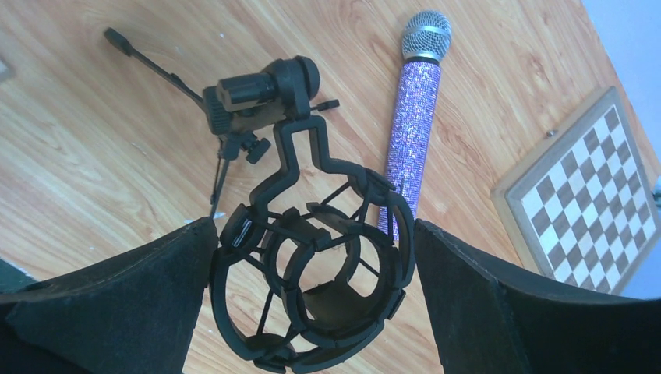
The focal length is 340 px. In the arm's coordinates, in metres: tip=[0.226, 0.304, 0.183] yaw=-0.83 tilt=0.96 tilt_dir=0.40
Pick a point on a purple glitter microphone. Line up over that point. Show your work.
Purple glitter microphone: at (428, 34)
Going straight down, the gripper lands at: (242, 205)
Offset right in the image ≈ 0.174 m
Offset up in the image ≈ 0.168 m
Image right, in the arm's axes = (cos(yaw), sin(yaw)) = (cos(-0.83), sin(-0.83)) = (0.675, -0.738)
Image up, in the arm's axes = (-sin(yaw), cos(yaw)) = (0.738, 0.675)
Move = offset right · image right + offset up · image up = 0.174 · (0.675, -0.738) + 0.168 · (0.738, 0.675) = (0.241, -0.015) m
Target = tip + move = (0.226, 0.304) + (0.241, -0.015) = (0.467, 0.289) m
Distance to move = √(0.241² + (-0.015)²) = 0.241 m
Lined up already (within 0.02 m)? 0.241 ≥ 0.02, so no
